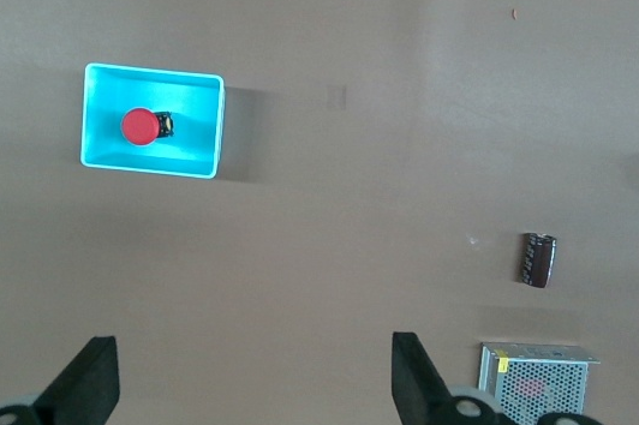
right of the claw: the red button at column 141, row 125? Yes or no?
no
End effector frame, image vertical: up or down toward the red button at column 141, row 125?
up
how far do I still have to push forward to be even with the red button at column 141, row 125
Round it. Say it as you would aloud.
thirty-three centimetres
